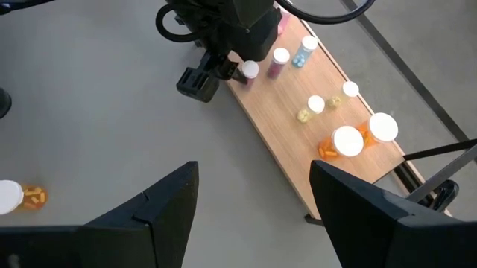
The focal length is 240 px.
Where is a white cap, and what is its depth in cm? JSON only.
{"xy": [348, 142], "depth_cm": 34.6}
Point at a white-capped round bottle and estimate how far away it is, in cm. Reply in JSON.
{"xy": [314, 109], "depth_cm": 36.2}
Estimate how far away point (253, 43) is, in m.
0.28
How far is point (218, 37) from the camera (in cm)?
29.1
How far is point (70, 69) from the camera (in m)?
0.46
